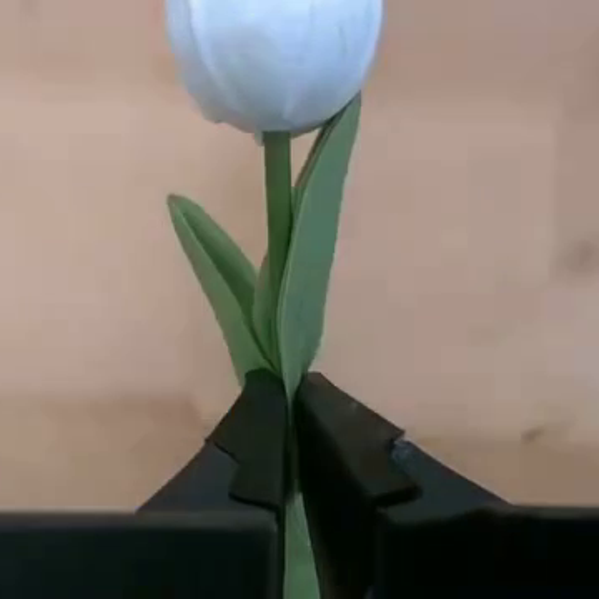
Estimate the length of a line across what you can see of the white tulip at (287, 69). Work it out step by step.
Physical size: about 3.1 cm
Opposite edges: (178, 69), (368, 69)
Size in the image = 368 - 178 = 190 px
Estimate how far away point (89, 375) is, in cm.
16.4
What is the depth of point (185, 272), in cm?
16.6
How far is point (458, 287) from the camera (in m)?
0.164
